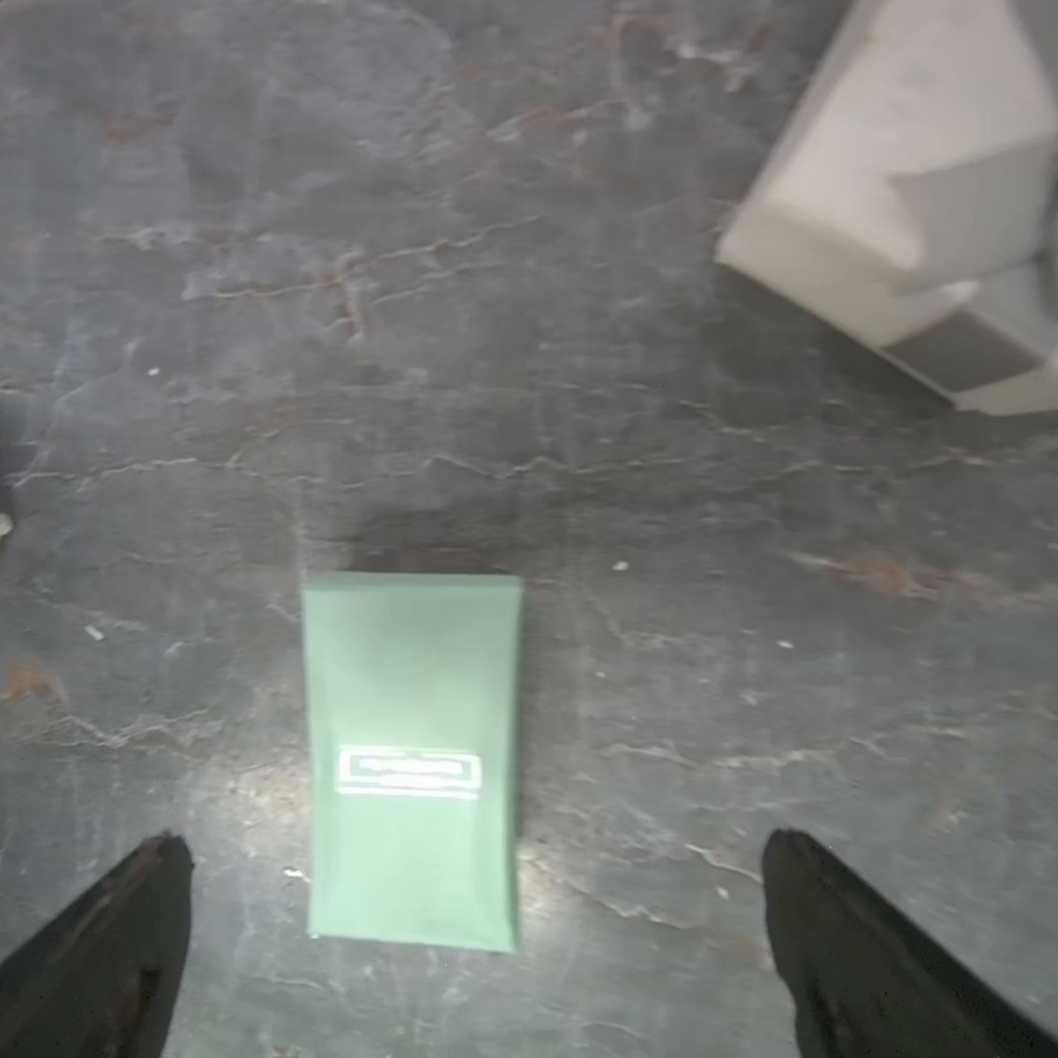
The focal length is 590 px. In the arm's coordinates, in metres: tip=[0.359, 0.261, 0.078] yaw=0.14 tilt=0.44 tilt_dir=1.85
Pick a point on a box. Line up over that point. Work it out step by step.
Box: at (413, 758)
Going straight down, the gripper lands at: (495, 763)
Gap right in the image ≈ -0.019 m
Gap up in the image ≈ 0.000 m
Image right, in the arm's axes = (cos(yaw), sin(yaw)) = (cos(0.14), sin(0.14)) = (0.990, 0.140)
Image up, in the arm's axes = (-sin(yaw), cos(yaw)) = (-0.140, 0.990)
Move = gap right × image right + gap up × image up = -0.019 × (0.990, 0.140) + 0.000 × (-0.140, 0.990) = (-0.019, -0.003) m
Target = tip + move = (0.359, 0.261) + (-0.019, -0.003) = (0.340, 0.258) m
Distance to move = √((-0.019)² + (-0.003)²) = 0.019 m
Lined up before the move (within 0.02 m)? 0.019 < 0.02, so yes
